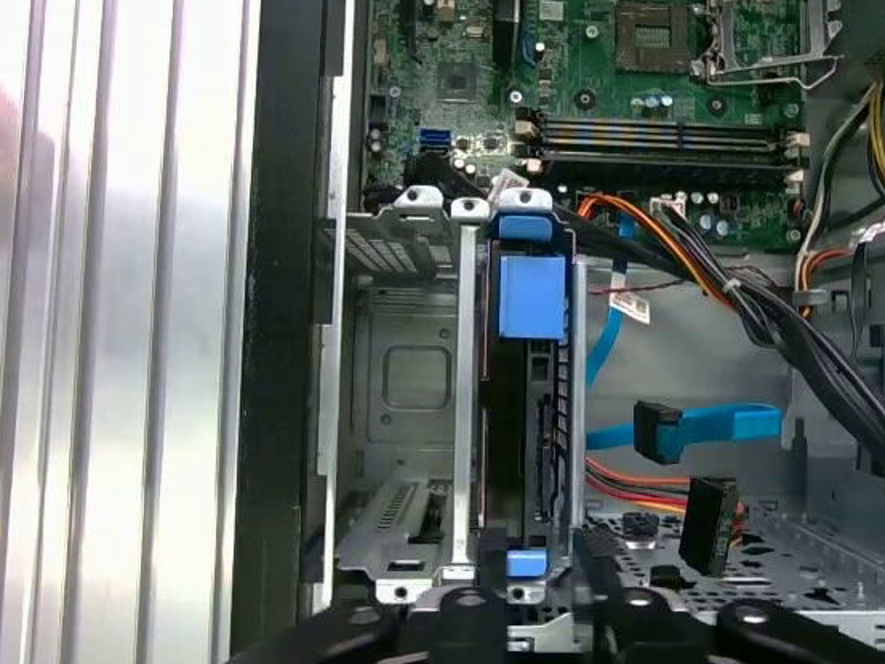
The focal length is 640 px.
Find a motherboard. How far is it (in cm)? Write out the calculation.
Position in the image: (634, 52)
Edges: (371, 74), (801, 86)
Size in the image = √((801 − 371)² + (86 − 74)²) = 430 px
True size ≈ 24.1 cm
Distance from the camera = focal length × true size / size in the image = 640 × 24.1 / 430 = 35.9 cm
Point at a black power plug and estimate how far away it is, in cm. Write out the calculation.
Position in the image: (709, 522)
Edges: (700, 571), (717, 479)
Size in the image = √((717 − 700)² + (571 − 479)²) = 94 px
True size ≈ 2.6 cm
Distance from the camera = focal length × true size / size in the image = 640 × 2.6 / 94 = 17.7 cm
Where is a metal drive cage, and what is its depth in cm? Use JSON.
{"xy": [402, 384], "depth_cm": 35.2}
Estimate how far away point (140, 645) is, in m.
0.34
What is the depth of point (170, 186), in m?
0.36
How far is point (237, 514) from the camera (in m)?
0.18
